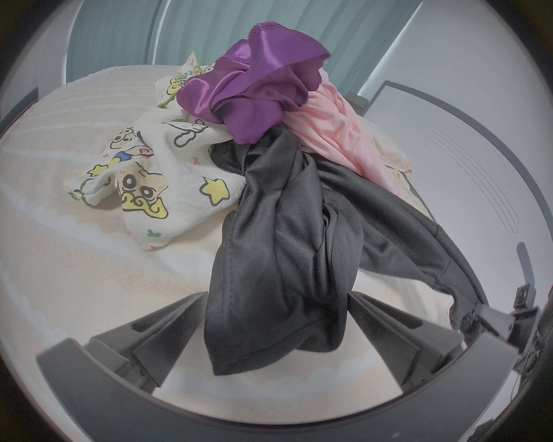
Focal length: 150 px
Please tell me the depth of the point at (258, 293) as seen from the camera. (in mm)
79 millimeters

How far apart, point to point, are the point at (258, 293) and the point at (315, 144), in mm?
143 millimeters

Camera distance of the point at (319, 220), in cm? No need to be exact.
11 centimeters

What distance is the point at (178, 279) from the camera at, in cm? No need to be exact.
8 centimeters

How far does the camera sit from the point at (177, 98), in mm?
77 millimeters

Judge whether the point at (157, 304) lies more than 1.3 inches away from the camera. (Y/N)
Y

